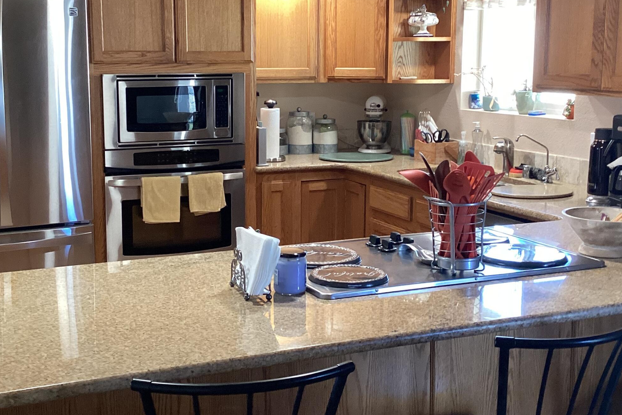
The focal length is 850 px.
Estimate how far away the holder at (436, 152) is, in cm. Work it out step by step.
Edges: (414, 151), (458, 153)
Physical span ≈ 24.8 cm
Span in pixels = √((458 - 414)² + (153 - 151)²) = 44 px
Distance from the camera = focal length × physical span / span in pixels = 850 × 24.8 / 44 = 479.1 cm
